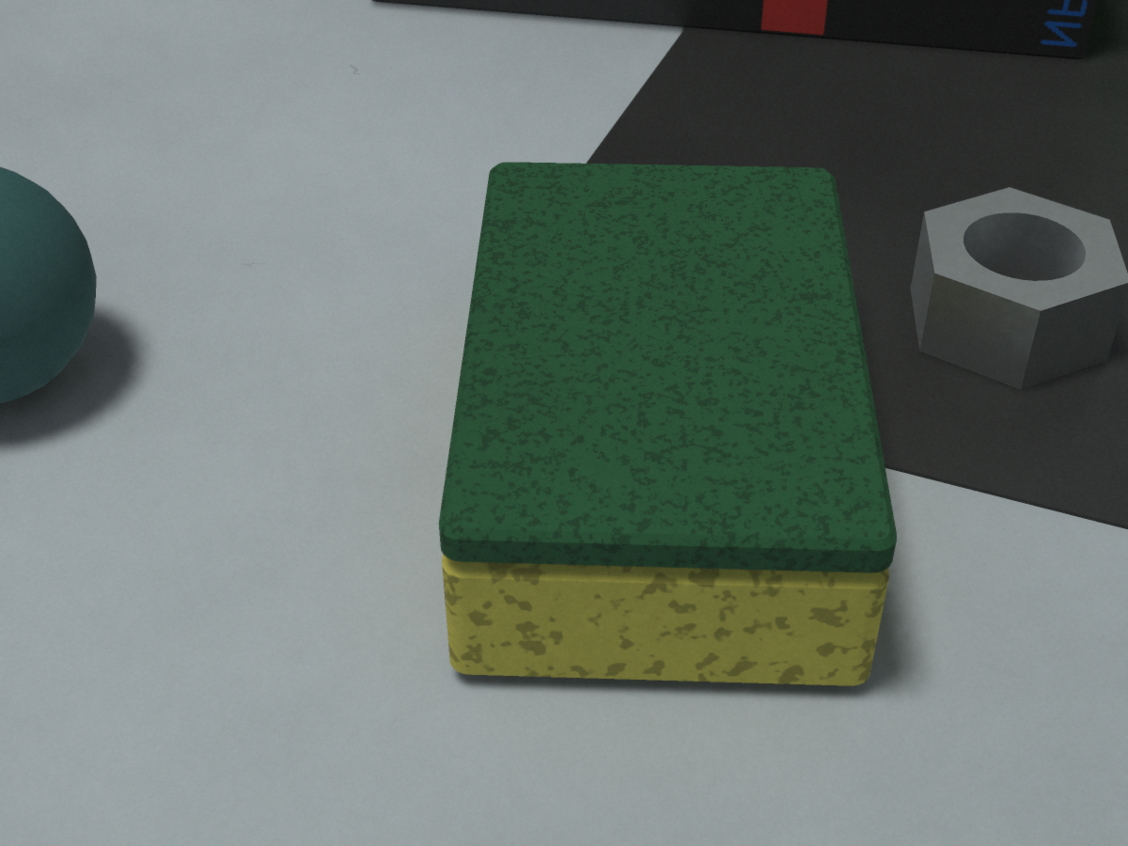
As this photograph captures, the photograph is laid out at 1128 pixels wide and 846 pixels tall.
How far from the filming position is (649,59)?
0.348 m

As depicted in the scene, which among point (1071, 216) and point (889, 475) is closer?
point (889, 475)

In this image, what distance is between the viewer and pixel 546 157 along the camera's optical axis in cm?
31.7

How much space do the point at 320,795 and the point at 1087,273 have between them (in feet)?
0.495

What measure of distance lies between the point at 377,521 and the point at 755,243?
0.073m

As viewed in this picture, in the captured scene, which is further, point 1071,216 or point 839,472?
point 1071,216

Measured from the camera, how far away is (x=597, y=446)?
204 millimetres

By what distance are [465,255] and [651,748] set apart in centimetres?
11.9

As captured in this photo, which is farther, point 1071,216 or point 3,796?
point 1071,216

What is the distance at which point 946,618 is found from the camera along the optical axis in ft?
0.725

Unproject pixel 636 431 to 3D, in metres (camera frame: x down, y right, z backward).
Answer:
(0.001, 0.010, -0.206)

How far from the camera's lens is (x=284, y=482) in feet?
0.797

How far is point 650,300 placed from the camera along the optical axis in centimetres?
22.9

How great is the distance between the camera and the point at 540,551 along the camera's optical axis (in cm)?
19.3

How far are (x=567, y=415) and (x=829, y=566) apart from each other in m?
0.042

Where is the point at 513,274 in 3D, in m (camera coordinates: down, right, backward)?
(-0.023, -0.008, -0.234)

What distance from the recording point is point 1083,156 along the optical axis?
1.033 feet

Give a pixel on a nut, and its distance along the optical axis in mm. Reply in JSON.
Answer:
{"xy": [1014, 312], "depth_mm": 250}
